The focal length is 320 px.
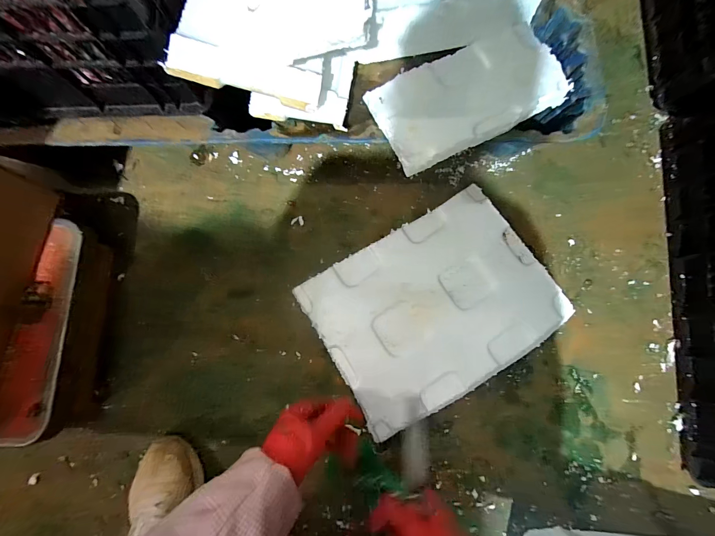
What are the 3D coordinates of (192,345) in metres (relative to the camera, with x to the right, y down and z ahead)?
(-0.265, 0.124, 0.518)

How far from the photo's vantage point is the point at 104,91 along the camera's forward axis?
39.4cm

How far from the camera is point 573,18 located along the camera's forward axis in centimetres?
45.8

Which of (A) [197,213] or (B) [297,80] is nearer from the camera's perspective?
(B) [297,80]

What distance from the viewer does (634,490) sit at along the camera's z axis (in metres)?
0.475

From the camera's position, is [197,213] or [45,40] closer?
[45,40]

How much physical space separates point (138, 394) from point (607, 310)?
75.8 cm

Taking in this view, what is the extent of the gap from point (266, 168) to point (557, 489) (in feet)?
2.233

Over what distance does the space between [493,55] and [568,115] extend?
14.7 cm

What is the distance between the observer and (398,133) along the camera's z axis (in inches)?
15.92

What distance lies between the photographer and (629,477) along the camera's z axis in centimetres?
47.9

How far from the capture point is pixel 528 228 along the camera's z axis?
1.832 ft

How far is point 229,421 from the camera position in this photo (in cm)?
49.5

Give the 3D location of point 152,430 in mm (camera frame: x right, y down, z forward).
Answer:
(-315, 249, 492)

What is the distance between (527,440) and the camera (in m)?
0.490

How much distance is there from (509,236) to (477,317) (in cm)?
14.0

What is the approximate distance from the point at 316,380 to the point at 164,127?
0.416 meters

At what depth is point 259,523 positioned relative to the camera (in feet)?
0.916

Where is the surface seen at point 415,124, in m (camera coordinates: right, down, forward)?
(0.074, -0.181, 0.406)

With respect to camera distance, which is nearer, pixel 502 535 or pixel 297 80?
pixel 297 80

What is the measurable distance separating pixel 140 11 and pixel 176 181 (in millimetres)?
293

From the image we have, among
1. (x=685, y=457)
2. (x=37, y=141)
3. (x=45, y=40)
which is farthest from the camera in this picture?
(x=685, y=457)

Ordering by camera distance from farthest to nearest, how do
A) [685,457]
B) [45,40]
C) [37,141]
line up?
[685,457] → [37,141] → [45,40]
